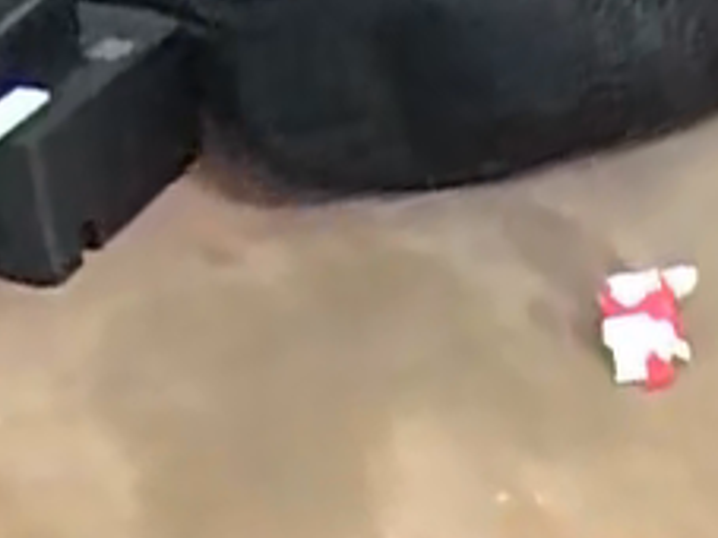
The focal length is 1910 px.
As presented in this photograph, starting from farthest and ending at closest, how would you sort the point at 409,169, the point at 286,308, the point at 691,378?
the point at 409,169 → the point at 286,308 → the point at 691,378

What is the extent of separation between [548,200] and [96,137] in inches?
4.87

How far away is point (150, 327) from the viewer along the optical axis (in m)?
0.489

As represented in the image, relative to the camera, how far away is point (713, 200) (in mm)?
513

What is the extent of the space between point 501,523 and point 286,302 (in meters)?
0.113

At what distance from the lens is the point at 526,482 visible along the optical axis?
1.377 feet

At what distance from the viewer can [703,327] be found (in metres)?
0.467

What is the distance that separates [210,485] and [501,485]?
0.072m

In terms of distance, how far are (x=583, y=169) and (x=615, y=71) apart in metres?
0.043

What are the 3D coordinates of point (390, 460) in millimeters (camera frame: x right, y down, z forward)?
(7, 43, 431)

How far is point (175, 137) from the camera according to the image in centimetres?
52.7

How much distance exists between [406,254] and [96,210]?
85 millimetres

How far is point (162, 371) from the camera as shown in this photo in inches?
18.77

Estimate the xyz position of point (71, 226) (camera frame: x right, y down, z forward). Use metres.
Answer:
(-0.077, -0.012, 0.515)

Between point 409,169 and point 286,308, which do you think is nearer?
point 286,308

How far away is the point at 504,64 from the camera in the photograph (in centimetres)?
55.4

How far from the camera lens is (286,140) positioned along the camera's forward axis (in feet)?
1.776

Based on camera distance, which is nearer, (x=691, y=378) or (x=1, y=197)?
(x=691, y=378)

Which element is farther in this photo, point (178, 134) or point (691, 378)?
point (178, 134)

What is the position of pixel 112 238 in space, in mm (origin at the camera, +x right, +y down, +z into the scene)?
(-67, -8, 522)

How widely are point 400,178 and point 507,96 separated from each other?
1.58 inches

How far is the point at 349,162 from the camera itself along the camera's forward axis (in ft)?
1.789

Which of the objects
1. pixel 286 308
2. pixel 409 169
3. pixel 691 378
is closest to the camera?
pixel 691 378
